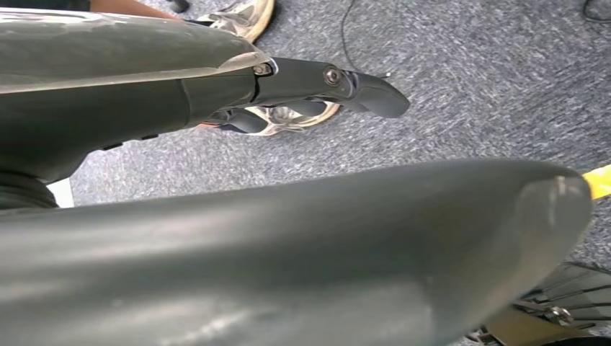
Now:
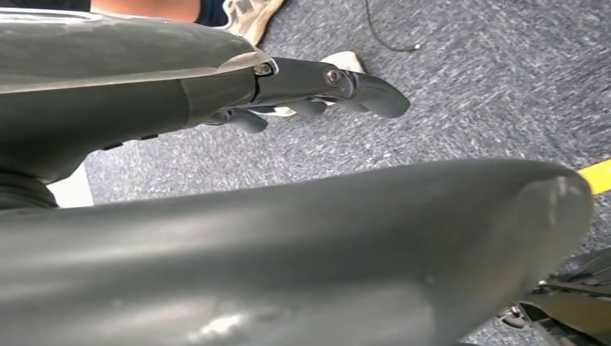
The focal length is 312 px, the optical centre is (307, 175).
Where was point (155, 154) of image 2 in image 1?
[140, 168]
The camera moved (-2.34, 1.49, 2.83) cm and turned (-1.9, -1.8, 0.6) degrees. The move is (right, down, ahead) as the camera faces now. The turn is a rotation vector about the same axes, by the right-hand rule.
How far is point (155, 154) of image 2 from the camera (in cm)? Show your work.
Match in image 1: (140, 168)
Lens distortion: small
Without the rotation = (140, 168) rotated by (1.9, 1.8, -0.6) degrees = (152, 160)
Shift in y = 160 - 154 = 6 px, too small to triangulate
Estimated depth ≈ 87.1 cm
